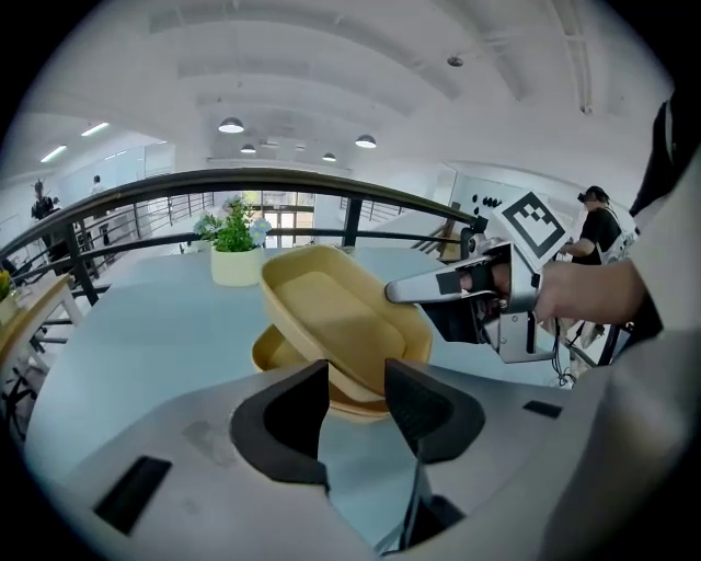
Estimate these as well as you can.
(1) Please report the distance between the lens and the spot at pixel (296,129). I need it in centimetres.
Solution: Estimated at 395.0 cm.
